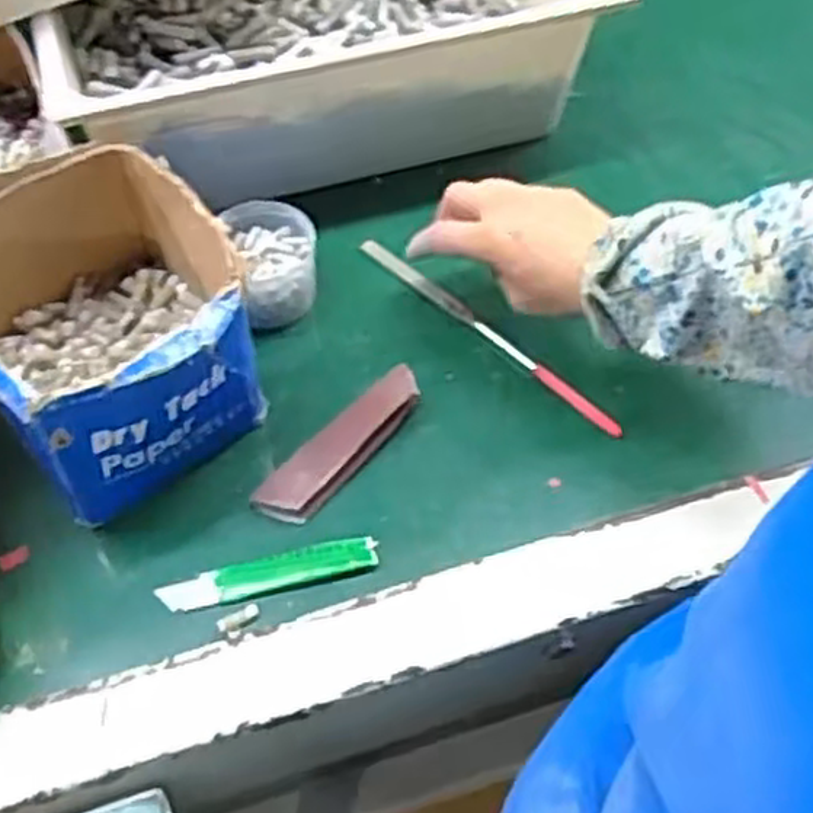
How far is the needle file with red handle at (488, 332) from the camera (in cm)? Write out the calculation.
Edges: (364, 242), (623, 434)
Real size across the line of sight ≈ 19.8 cm
Apparent size = √((623 − 364)² + (434 − 242)²) = 322 px
Focal length ≈ 1030 px
Distance = focal length × real size / apparent size = 1030 × 19.8 / 322 = 63.3 cm
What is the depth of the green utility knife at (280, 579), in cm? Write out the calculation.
Edges: (159, 601), (377, 550)
Real size across the line of sight ≈ 12.0 cm
Apparent size = √((377 − 159)² + (601 − 550)²) = 224 px
Distance = focal length × real size / apparent size = 1030 × 12.0 / 224 = 55.2 cm
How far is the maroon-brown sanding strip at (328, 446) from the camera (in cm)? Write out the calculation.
Edges: (264, 514), (416, 379)
Real size across the line of sight ≈ 11.4 cm
Apparent size = √((416 − 264)² + (514 − 379)²) = 203 px
Distance = focal length × real size / apparent size = 1030 × 11.4 / 203 = 57.8 cm
